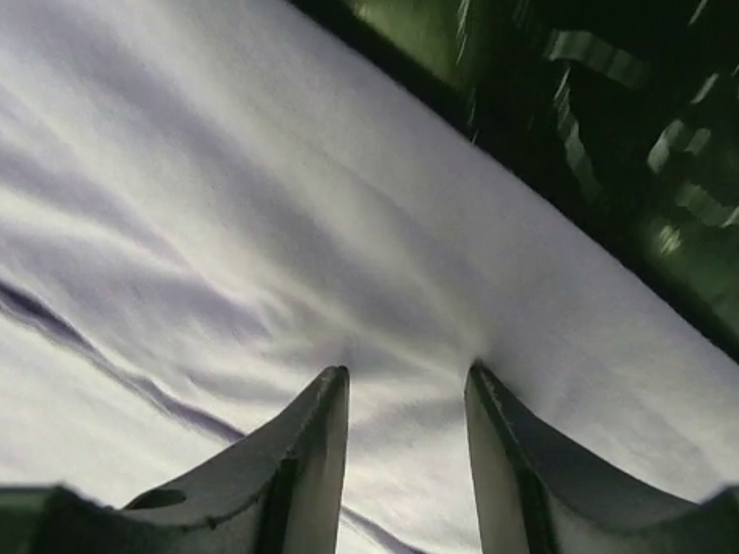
* **distance from camera to pixel (135,326) (centimetres):** 15.9
* **distance from camera to pixel (321,380) (centimetres):** 13.8
* **distance from camera to pixel (266,545) (centimetres):** 7.0
* **distance from camera to pixel (116,175) (centimetres):** 13.4
* **distance from camera to pixel (334,281) (centimetres):** 13.4
* **distance from camera to pixel (434,234) (centimetres):** 12.3
* **camera-to-pixel (309,348) distance (centimetres):** 14.8
* **measured distance pixel (266,545) to pixel (309,348) (centimetres):** 7.9
